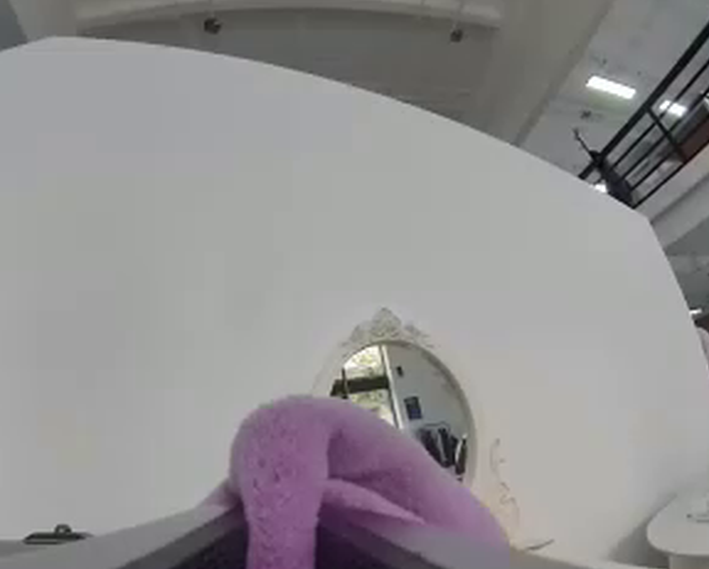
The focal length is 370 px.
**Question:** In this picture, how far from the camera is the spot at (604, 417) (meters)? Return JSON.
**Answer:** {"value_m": 1.190}

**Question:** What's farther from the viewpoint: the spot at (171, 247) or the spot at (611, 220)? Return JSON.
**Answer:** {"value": "spot at (611, 220)"}

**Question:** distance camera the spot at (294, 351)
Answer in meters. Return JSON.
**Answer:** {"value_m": 1.038}

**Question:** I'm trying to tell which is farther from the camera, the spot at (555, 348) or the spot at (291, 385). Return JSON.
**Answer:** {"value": "spot at (555, 348)"}

